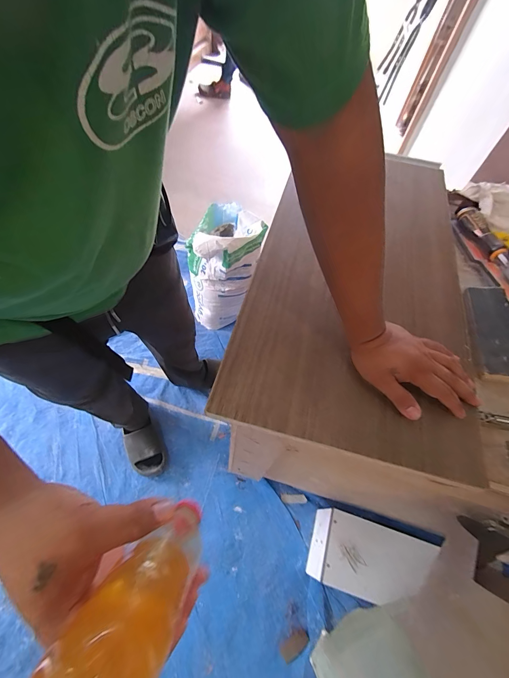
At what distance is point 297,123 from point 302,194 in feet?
0.29

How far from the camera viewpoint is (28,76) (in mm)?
159

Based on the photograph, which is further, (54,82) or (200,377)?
(200,377)

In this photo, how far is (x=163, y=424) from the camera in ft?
3.67

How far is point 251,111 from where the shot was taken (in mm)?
2101

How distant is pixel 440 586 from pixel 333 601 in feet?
1.74

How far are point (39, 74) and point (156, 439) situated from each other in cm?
106.2

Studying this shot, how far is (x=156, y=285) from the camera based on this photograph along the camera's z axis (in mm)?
619

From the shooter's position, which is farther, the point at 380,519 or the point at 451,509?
the point at 380,519

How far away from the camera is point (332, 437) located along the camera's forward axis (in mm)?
371

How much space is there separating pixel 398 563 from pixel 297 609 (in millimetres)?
338

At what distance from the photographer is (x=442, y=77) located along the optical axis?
161.0 centimetres

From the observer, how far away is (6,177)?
0.18 metres

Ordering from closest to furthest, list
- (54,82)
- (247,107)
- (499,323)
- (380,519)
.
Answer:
(54,82) → (499,323) → (380,519) → (247,107)

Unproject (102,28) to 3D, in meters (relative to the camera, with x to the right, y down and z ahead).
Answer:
(-0.077, -0.156, 0.152)

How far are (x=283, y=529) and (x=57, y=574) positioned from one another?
96.4 centimetres

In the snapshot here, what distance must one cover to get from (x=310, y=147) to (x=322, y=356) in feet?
0.84

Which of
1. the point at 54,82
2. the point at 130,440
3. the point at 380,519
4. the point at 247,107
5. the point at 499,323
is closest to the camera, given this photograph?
the point at 54,82

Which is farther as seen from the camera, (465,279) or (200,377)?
(200,377)

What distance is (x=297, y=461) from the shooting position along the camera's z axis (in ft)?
2.12

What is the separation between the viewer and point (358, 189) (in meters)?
0.28

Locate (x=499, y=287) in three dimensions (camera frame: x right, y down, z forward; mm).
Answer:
(438, -93, 539)

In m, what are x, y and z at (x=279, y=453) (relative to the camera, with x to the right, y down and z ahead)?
(0.051, 0.233, 0.612)
